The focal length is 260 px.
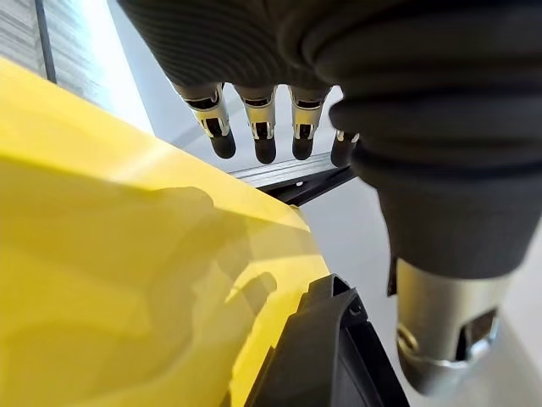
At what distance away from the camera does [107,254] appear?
0.311ft

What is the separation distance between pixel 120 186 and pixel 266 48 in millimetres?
80

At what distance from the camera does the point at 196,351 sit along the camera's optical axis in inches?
4.46

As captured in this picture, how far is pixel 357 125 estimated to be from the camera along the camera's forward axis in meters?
0.064

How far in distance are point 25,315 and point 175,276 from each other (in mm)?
54

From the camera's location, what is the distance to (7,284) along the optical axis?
6.8 cm

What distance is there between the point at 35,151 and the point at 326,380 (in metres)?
0.127

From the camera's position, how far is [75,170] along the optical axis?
9.6 cm

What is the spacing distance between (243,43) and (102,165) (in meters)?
0.076

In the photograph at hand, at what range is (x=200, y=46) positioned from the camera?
7.5 centimetres

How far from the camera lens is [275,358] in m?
0.128

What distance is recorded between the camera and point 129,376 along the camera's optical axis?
3.37 inches

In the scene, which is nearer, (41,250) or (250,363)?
(41,250)

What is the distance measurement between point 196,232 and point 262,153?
7.8 cm

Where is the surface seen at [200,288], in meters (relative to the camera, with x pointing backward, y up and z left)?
(-0.130, -0.034, 0.037)

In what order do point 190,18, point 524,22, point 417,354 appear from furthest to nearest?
point 417,354 → point 190,18 → point 524,22

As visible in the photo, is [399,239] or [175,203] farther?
[175,203]

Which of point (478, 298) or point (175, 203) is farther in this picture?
point (175, 203)

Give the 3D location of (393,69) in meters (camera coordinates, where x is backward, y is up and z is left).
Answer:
(-0.051, 0.029, -0.023)

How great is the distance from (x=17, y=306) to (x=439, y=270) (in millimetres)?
109

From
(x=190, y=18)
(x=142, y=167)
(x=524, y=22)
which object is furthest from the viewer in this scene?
(x=142, y=167)

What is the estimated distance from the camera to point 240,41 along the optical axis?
7.2cm

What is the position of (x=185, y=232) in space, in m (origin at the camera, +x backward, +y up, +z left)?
(-0.136, -0.007, 0.047)
